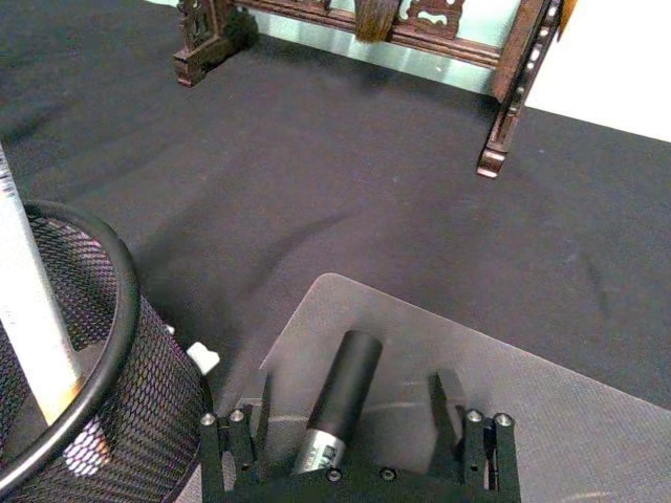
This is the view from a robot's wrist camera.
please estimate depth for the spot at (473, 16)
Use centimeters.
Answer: 28.2 cm
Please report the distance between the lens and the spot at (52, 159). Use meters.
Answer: 0.281 m
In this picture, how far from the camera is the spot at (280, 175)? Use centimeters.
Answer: 27.4 cm
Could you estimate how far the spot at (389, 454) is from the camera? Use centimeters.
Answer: 17.0 cm
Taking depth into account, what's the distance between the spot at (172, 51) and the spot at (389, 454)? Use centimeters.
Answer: 37.3 cm
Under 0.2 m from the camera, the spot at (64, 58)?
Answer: no
